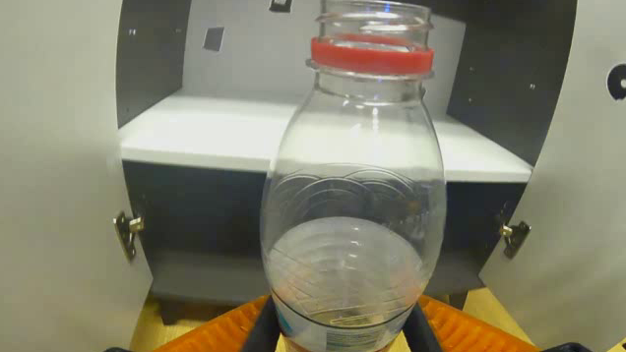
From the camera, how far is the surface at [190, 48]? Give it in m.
0.457 m
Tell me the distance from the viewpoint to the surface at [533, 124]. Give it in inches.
12.8 in
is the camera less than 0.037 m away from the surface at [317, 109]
no
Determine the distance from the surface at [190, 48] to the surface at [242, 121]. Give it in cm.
22.9 cm
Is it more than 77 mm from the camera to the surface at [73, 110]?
yes
